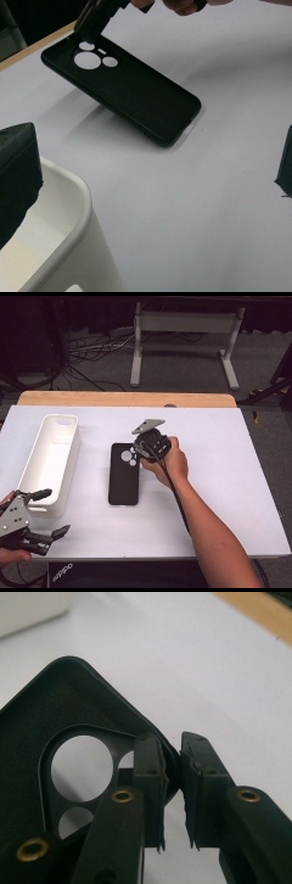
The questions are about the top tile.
How long does the case at (127, 91) measure from end to end? Reply in plain English.
Answer:
The object referred to as the case at (127, 91) is roughly 165 mm long.
Depth reading at the case at (127, 91)? Reply in plain English.
Answer:
The case at (127, 91) appears at a camera distance of 270 mm.
